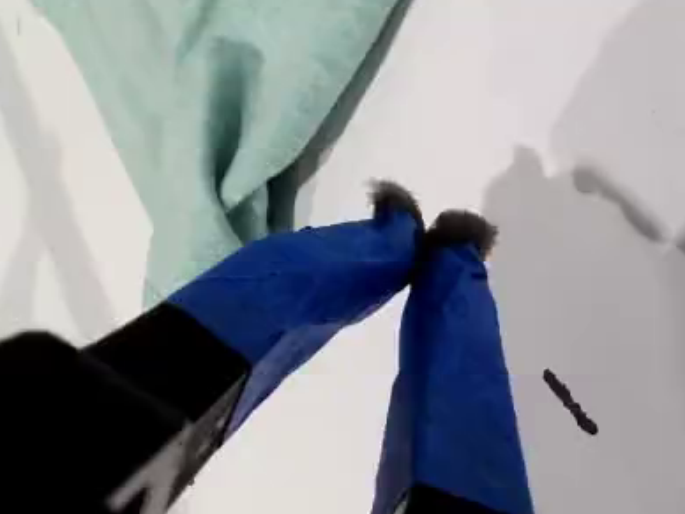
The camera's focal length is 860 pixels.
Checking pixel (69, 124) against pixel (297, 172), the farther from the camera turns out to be pixel (69, 124).
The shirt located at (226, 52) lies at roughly 0.268 m from the camera.
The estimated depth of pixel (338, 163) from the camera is 0.257 m.
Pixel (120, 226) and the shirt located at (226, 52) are 0.122 m apart.
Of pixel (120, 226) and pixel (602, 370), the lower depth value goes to pixel (602, 370).
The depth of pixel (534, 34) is 0.202 m.
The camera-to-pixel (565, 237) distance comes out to 0.194 m.
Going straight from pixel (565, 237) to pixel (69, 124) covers 0.274 m.
